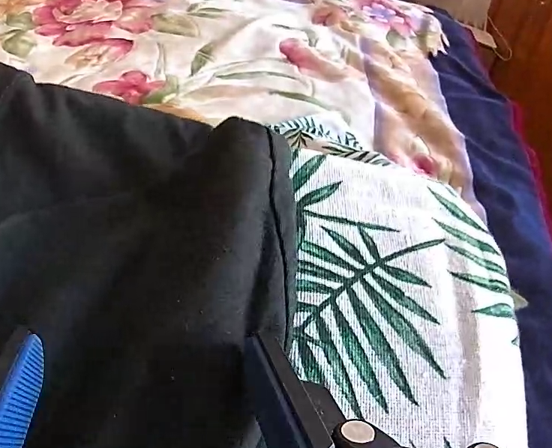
Prompt: Work out how far the spot at (51, 366) is from the camera's viewpoint. (Unit: centimetres) Digits only.
Response: 12.0

Prompt: How far is the spot at (40, 306) from me, looking through this camera in centimetres? Digits only.
Response: 13.1

Prompt: quick q: the spot at (394, 375) farther from cam than the spot at (442, 150)? Yes or no?
Response: No

Prompt: What's the as-the-crow-flies distance from the spot at (394, 375) to the spot at (442, 150) in centimetres? Digits only.
Response: 56.3

Prompt: quick q: the spot at (151, 164) under 30 cm from the cam? Yes or no?
Response: Yes

Prompt: Depth to the spot at (420, 155), please. (Unit: centimetres) Digits only.
Response: 63.9

Prompt: how far between the spot at (420, 155) and the spot at (137, 406)
(Unit: centimetres) Digits only.
Response: 59.5

Prompt: I'd like the distance from the camera to the spot at (137, 406). (Unit: centimetres) Digits only.
Response: 11.5

